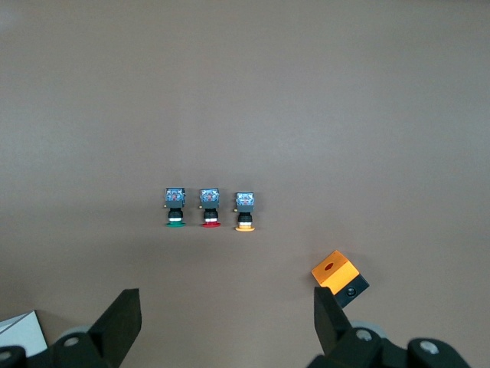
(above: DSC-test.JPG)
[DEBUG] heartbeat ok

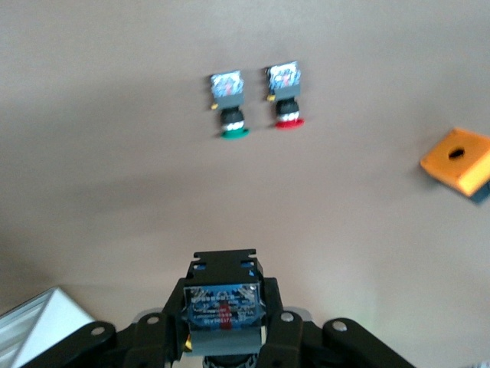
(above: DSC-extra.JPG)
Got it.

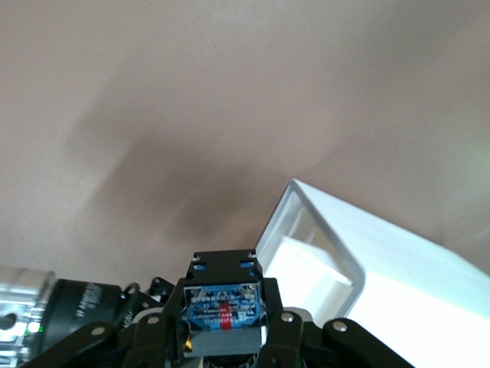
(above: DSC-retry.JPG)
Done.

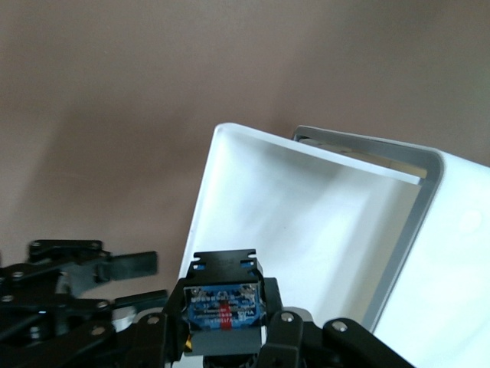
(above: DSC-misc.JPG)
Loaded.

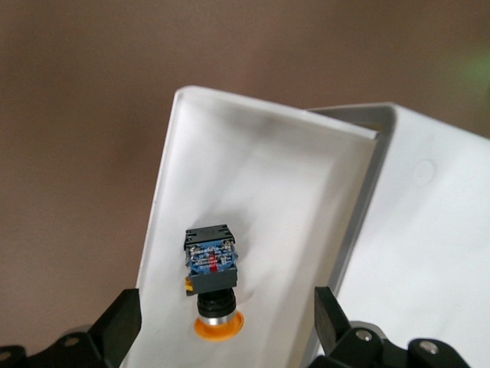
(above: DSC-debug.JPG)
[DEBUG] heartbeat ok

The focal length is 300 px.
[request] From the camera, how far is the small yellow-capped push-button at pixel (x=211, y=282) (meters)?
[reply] 0.202 m.
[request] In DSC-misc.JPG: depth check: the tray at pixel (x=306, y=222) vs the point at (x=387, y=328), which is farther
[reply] The tray at pixel (x=306, y=222).
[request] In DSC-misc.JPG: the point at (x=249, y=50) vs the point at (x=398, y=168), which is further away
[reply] The point at (x=249, y=50).
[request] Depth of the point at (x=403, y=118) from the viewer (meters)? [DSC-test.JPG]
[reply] 0.612 m.
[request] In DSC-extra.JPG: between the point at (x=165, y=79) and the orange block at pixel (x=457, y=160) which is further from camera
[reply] The orange block at pixel (x=457, y=160).
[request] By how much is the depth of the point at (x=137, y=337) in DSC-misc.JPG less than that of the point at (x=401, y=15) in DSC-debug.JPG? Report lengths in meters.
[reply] 0.343 m.
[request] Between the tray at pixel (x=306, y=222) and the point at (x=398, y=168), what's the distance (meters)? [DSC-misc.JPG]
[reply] 0.075 m.
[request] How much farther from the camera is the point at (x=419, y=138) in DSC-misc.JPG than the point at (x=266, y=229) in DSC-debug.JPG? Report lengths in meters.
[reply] 0.232 m.
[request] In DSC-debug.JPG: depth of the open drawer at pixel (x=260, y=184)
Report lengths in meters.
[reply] 0.223 m.
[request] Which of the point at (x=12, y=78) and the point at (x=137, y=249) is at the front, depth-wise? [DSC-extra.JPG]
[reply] The point at (x=12, y=78).
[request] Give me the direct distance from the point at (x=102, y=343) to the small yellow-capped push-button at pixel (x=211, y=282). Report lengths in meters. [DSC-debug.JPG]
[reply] 0.096 m.
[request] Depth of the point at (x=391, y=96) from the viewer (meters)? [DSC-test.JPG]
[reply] 0.609 m.
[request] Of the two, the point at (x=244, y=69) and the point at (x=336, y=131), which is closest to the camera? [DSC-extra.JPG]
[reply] The point at (x=244, y=69).
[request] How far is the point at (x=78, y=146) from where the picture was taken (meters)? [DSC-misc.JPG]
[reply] 0.403 m.
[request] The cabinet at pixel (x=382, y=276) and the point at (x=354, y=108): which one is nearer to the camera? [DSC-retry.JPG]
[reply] The cabinet at pixel (x=382, y=276).
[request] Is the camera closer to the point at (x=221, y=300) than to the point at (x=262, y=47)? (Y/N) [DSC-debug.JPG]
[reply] Y.
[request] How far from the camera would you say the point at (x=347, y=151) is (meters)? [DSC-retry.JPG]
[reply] 0.497 m.
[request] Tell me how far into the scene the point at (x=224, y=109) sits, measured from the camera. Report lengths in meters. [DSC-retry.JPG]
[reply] 0.459 m.
